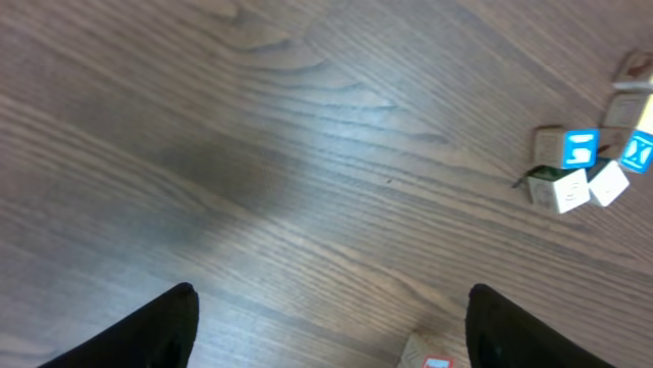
1. If I poke the small cube at (565, 147) on its left side, will it slide toward the centre of the photo?
No
2. After a vertical flip of this frame, where would the pale block at (608, 182) appear: right or left?
Right
3. Relative to the pale block at (608, 182), is steering to the right a move toward or away from it?
Toward
